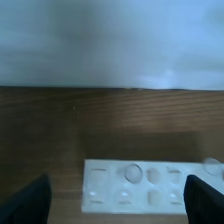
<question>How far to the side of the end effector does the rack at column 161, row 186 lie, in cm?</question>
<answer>4.2 centimeters right to line up with the rack at column 161, row 186.</answer>
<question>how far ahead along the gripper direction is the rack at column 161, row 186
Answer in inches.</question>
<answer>About 3.5 inches, forward only.</answer>
